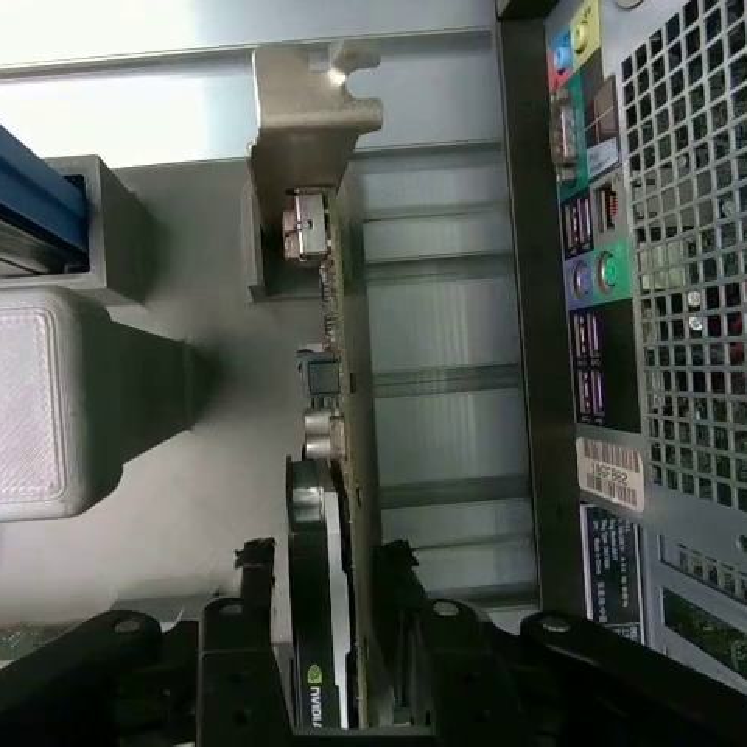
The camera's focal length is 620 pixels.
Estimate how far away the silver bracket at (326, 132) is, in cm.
9.5
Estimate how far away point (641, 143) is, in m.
0.152
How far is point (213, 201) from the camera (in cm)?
21.3
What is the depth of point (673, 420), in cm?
14.9
